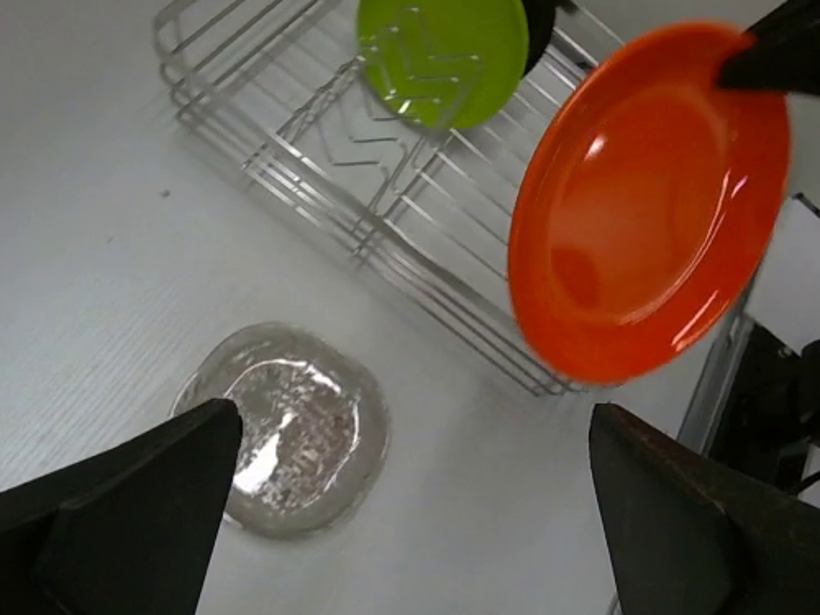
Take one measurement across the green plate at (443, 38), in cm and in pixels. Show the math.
Actual span ~ 14.6 cm
Opposite edges: (359, 36), (527, 36)
Apparent span = 527 - 359 = 168 px
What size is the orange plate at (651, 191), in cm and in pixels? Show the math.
Actual span ~ 14.7 cm
Opposite edges: (564, 372), (736, 29)
Apparent span = sqrt((736 - 564)**2 + (372 - 29)**2) = 384 px
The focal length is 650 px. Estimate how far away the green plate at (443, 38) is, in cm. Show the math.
Depth = focal length * actual span / apparent span = 650 * 14.6 / 168 = 56.5 cm
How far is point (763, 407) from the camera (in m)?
0.60
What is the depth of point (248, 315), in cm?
48.9
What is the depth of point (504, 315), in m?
0.56
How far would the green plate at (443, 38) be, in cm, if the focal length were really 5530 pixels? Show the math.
Depth = focal length * actual span / apparent span = 5530 * 14.6 / 168 = 480.6 cm
